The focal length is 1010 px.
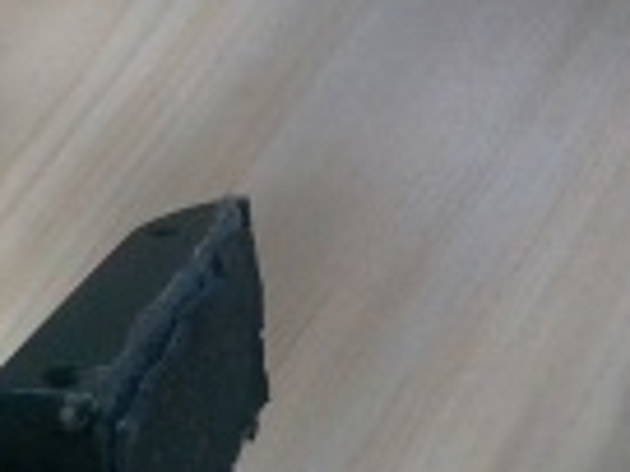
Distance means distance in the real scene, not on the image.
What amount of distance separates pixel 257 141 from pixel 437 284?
43mm

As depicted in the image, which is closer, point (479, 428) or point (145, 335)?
point (145, 335)

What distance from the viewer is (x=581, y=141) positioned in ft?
0.566

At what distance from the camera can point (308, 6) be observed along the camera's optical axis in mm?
196

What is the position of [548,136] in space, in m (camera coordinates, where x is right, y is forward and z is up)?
(0.042, 0.174, 0.018)

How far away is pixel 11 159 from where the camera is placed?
18.9 cm

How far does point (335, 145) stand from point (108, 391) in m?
0.113

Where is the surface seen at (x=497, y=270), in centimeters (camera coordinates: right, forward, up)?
(3.0, 16.3, -0.6)

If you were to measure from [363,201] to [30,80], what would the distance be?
0.226 feet

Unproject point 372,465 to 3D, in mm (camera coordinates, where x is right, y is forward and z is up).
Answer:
(9, 152, -34)

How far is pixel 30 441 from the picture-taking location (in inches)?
2.84

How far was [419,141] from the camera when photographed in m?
0.178

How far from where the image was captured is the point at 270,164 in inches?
7.09

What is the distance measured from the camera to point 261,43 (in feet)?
0.634

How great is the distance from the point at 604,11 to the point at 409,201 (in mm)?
55

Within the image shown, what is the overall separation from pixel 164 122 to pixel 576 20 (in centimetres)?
7.9

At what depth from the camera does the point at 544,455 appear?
5.83 inches

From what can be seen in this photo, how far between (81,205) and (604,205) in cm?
9.0

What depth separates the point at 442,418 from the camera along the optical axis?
153mm
